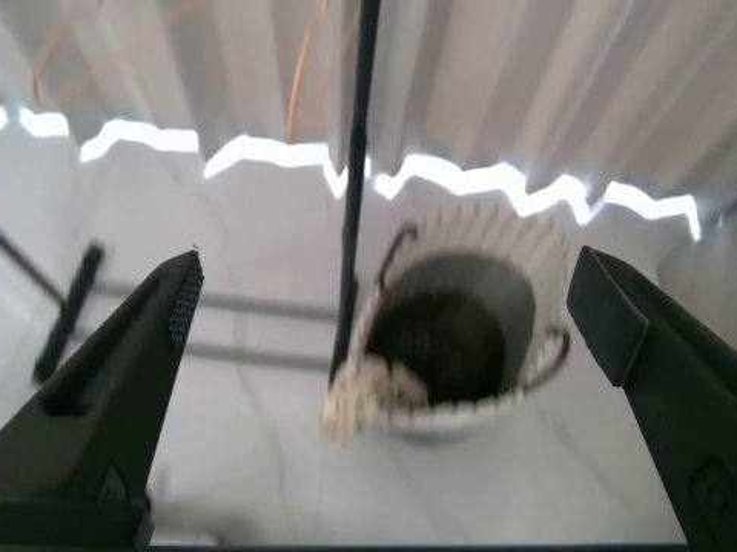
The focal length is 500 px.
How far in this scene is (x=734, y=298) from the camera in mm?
1259

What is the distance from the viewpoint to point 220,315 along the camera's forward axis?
1307 millimetres

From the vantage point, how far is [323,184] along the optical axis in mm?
1543

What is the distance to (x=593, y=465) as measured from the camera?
120.6 cm

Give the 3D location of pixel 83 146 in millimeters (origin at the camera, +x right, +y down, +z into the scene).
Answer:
(-902, -410, 1525)

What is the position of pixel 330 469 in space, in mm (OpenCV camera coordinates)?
(-89, 452, 1149)

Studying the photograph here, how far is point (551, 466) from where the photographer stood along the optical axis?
119.5 cm

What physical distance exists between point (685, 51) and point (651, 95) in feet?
0.419

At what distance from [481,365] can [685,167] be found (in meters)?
0.862

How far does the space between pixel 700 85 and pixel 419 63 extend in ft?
2.236

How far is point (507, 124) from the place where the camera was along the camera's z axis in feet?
4.634

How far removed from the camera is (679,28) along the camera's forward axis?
1.101m

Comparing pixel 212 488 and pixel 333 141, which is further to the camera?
pixel 333 141

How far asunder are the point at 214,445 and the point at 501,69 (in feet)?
3.777

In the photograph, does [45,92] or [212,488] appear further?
[45,92]

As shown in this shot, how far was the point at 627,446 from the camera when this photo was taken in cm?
123.4

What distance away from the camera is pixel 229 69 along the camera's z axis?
134.1 cm

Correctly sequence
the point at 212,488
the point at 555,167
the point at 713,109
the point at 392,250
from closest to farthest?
the point at 392,250 → the point at 212,488 → the point at 713,109 → the point at 555,167

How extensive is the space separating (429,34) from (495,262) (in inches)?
21.75

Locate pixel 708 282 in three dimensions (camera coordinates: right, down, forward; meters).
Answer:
(0.902, 0.019, 1.343)

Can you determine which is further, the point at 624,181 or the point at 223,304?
the point at 624,181

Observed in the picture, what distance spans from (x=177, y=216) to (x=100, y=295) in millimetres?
309

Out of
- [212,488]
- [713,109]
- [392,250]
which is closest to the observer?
[392,250]
